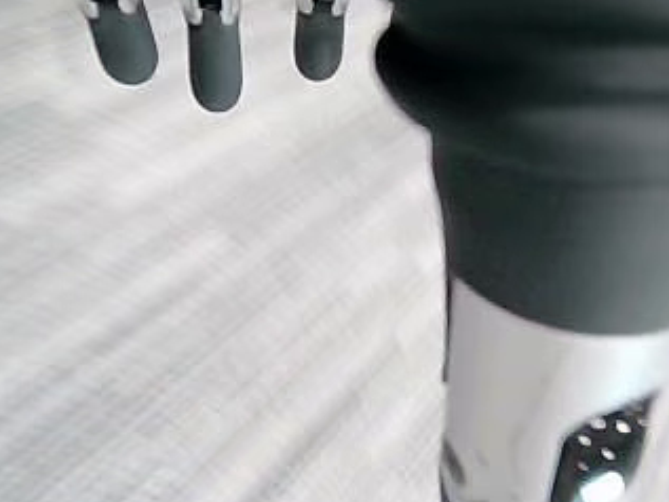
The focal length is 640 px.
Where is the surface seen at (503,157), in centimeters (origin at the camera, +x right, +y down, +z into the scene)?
(2.6, -1.5, 9.9)

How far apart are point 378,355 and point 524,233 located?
0.766 metres

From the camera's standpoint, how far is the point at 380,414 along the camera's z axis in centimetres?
86.6

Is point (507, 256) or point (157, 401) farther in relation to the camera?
point (157, 401)

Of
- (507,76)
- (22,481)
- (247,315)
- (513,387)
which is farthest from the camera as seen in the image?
(247,315)

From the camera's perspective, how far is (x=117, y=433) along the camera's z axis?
2.046 feet

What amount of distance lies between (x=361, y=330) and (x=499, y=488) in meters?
0.689

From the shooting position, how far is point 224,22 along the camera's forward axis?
18.5 cm

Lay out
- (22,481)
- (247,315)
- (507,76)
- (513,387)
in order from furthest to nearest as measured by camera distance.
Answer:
(247,315)
(22,481)
(513,387)
(507,76)

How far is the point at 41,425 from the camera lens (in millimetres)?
576

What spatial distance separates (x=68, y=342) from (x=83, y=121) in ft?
0.685

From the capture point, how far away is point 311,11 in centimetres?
18.2

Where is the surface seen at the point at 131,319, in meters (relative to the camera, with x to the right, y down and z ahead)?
(-0.201, 0.066, 0.634)

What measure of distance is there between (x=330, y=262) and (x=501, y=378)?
67.4 centimetres

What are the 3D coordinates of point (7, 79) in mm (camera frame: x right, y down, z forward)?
(-290, -153, 553)

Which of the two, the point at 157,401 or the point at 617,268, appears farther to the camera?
the point at 157,401

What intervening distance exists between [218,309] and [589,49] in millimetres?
642

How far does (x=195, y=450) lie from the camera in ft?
2.233

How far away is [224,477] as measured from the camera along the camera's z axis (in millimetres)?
705

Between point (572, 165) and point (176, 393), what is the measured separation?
0.626 metres

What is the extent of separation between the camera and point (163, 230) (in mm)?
657

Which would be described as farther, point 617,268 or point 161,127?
point 161,127

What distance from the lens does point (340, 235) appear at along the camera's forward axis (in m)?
0.819
